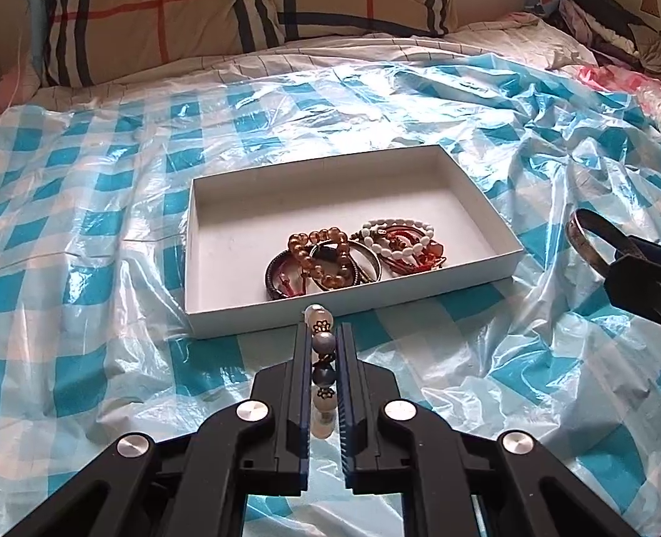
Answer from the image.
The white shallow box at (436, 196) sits 41.7 centimetres from the camera.
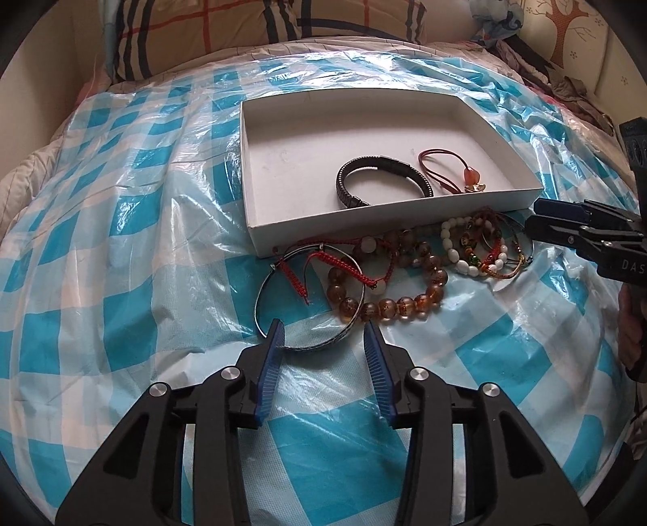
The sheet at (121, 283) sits 13.8 centimetres from the camera.
